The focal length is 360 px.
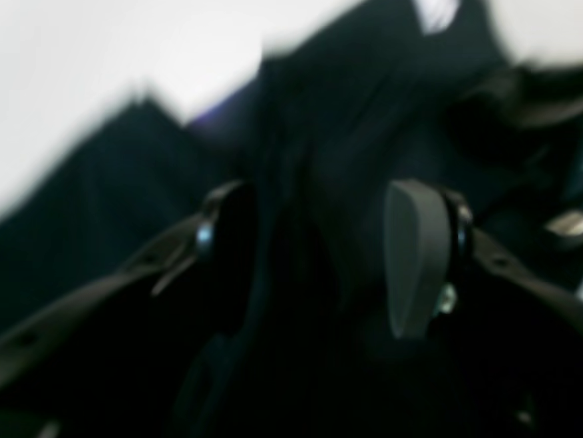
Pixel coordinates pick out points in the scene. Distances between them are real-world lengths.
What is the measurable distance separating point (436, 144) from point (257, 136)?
106 mm

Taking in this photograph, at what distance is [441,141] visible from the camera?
21.3 centimetres

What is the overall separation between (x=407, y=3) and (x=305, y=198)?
17.1 cm

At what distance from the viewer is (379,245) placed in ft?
0.593

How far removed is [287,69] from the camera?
0.210 meters

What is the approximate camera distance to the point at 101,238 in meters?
0.163

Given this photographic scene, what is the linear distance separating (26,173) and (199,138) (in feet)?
0.245

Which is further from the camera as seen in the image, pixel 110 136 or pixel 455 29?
pixel 455 29

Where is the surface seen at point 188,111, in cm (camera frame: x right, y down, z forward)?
(-5.1, -5.4, 19.0)

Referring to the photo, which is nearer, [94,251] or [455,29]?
[94,251]

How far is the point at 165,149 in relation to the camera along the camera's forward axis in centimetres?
18.1

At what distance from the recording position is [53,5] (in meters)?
0.198

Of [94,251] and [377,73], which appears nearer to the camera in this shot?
[94,251]

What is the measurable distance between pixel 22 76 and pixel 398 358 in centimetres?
21.9

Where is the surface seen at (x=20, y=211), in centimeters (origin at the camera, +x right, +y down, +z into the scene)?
(-11.3, -0.3, 16.2)

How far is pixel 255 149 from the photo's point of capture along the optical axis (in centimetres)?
19.1

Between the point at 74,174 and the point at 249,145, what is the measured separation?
0.080 metres

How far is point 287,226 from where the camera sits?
181 millimetres

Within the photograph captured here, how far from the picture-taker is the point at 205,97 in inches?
7.65

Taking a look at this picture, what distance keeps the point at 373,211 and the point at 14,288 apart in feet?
0.526

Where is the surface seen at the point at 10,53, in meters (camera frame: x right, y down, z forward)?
(-0.133, -0.078, 0.185)
